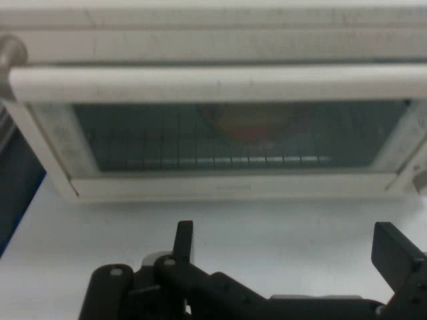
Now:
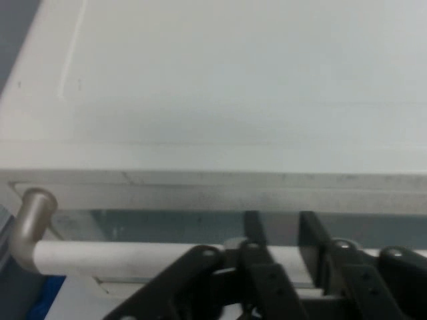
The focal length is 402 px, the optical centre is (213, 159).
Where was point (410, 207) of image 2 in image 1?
[331, 49]
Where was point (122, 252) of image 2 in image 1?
[88, 75]
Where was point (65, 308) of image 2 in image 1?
[37, 214]
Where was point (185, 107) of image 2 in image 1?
out of view
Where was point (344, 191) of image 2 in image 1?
[276, 32]
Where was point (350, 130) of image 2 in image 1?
out of view
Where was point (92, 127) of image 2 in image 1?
out of view
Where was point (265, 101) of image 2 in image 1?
out of view
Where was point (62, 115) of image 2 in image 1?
out of view
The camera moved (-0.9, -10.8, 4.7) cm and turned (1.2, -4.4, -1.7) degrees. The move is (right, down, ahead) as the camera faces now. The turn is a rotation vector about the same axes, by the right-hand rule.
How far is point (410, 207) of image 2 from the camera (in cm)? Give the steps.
Match in image 1: (331, 49)
Lens distortion: small
With the camera's turn undone = (331, 49) rotated by (-1.2, 4.4, 1.7) degrees = (368, 59)
Shift in y = 59 − 207 = -148 px
Pixels from centre = 59 − 159 = -100 px
Depth = (focal length × move down − pixels from centre × move ahead) ÷ shift = (402 × (-10.8) − (-100) × 4.7) ÷ (-148) = (-4341.6 − (-470)) ÷ (-148) = -3871.6 ÷ (-148) = 26.2 cm
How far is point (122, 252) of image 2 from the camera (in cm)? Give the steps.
Match in image 1: (88, 75)
Lens distortion: small
With the camera's turn undone = (88, 75) rotated by (-1.2, 4.4, 1.7) degrees = (124, 82)
Shift in y = 82 − 252 = -170 px
Pixels from centre = 82 − 159 = -77 px
Depth = (focal length × move down − pixels from centre × move ahead) ÷ shift = (402 × (-10.8) − (-77) × 4.7) ÷ (-170) = (-4341.6 − (-361.9)) ÷ (-170) = -3979.7 ÷ (-170) = 23.4 cm
